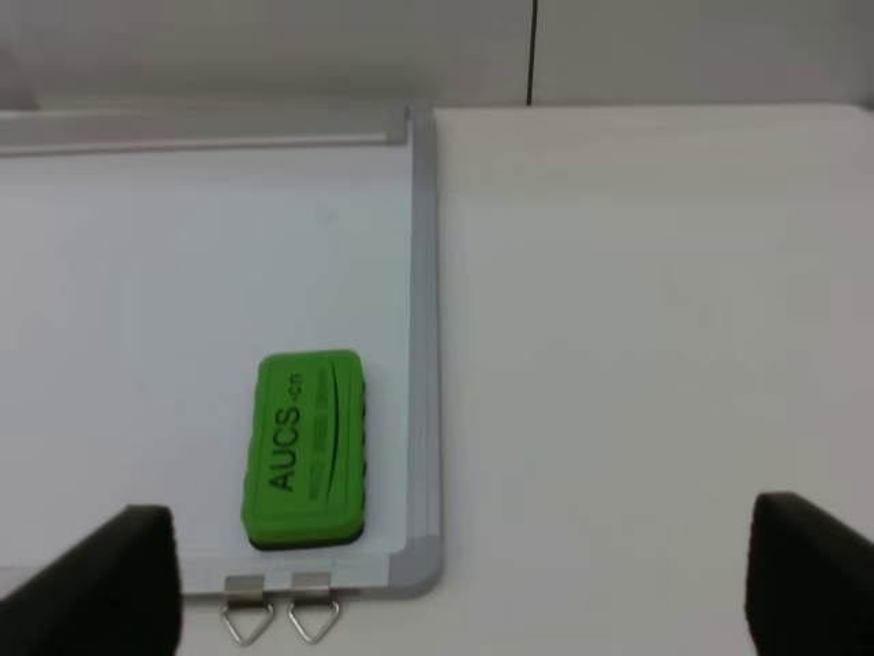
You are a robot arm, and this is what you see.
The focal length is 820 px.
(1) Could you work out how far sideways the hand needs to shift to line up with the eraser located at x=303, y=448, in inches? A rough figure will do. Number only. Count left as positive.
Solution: +3
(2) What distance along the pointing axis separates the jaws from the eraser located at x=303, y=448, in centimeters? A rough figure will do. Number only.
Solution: 26
